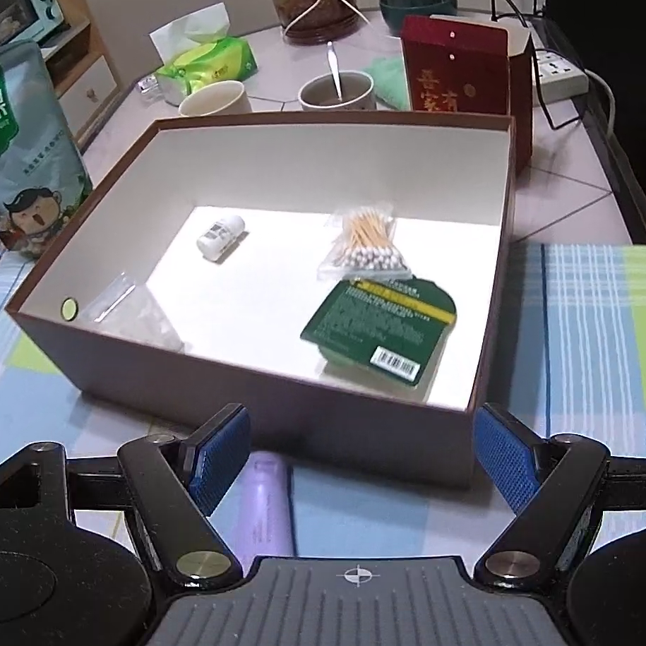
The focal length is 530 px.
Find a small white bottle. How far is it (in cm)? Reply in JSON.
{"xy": [226, 229], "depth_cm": 49.0}
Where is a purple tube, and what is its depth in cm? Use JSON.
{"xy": [262, 531], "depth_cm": 29.6}
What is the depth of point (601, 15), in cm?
87.0
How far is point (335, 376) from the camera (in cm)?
38.7
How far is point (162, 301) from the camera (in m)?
0.47
